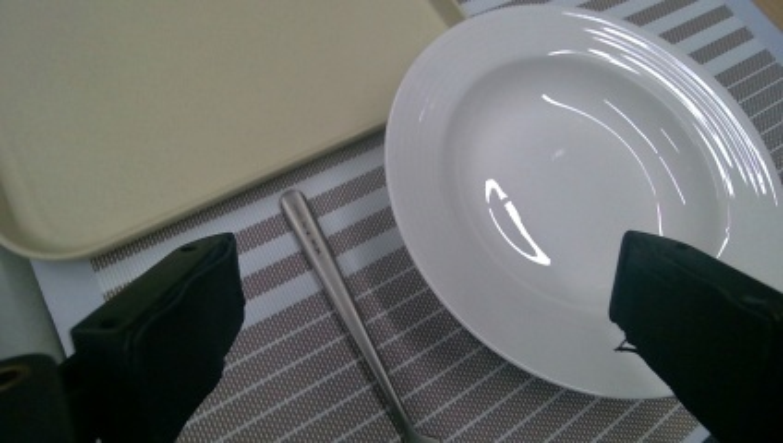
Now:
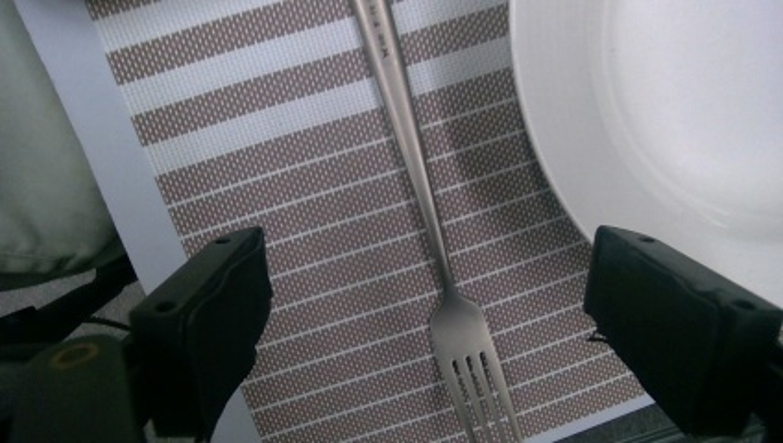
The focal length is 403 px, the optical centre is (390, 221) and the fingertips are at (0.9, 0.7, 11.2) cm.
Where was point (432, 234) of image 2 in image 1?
[382, 382]
